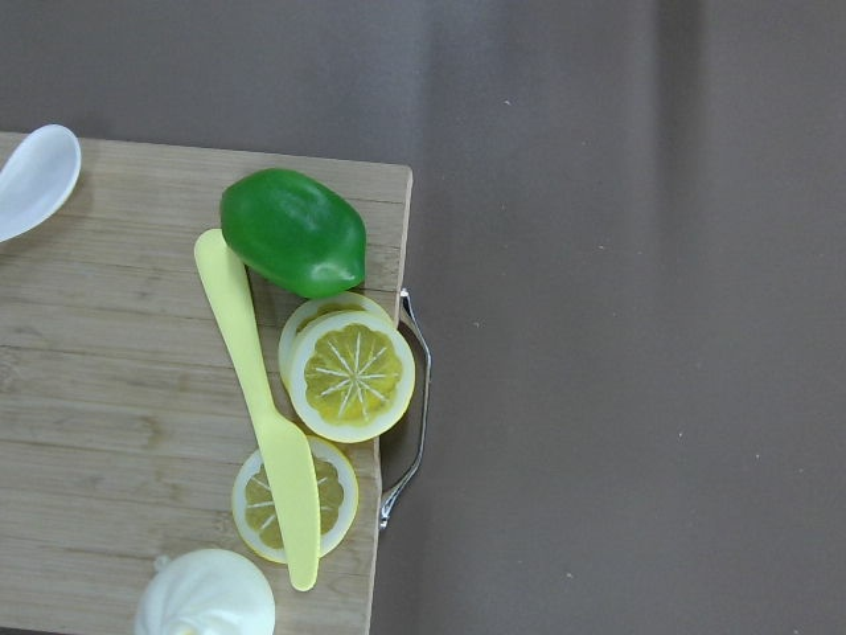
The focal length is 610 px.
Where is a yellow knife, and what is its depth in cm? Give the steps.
Position in the image: (286, 455)
Edge pixels: (215, 229), (317, 571)
Apparent size = √((317 - 215)² + (571 - 229)²) = 357 px
True size ≈ 16.9 cm
Depth = focal length × true size / apparent size = 610 × 16.9 / 357 = 28.9 cm
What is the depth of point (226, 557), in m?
0.271
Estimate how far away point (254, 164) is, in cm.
31.0
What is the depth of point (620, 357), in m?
0.312
